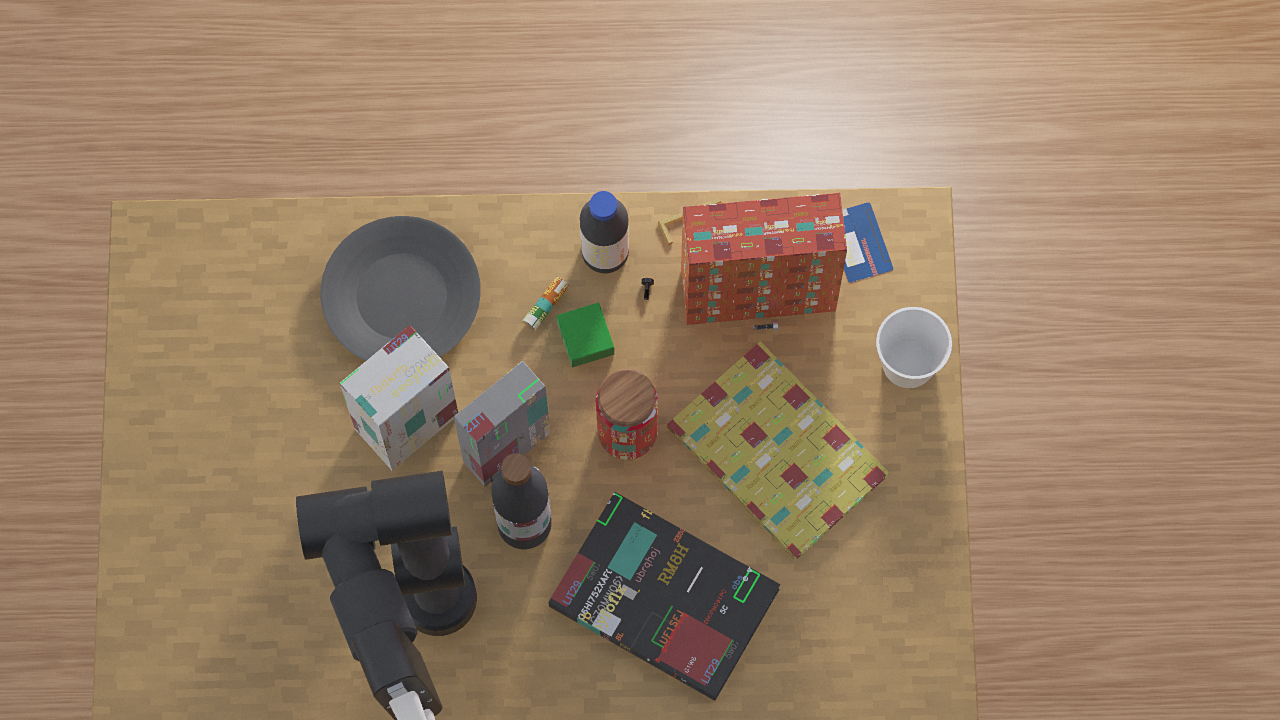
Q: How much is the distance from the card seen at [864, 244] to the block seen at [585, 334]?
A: 0.34 m
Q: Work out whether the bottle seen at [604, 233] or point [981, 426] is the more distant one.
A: point [981, 426]
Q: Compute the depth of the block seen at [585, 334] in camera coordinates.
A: 3.41 m
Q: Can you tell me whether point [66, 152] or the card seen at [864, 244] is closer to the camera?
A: the card seen at [864, 244]
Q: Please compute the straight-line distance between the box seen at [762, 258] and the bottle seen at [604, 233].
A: 0.20 m
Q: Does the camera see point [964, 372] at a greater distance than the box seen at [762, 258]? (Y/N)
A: Y
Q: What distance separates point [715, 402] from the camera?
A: 3.40 m
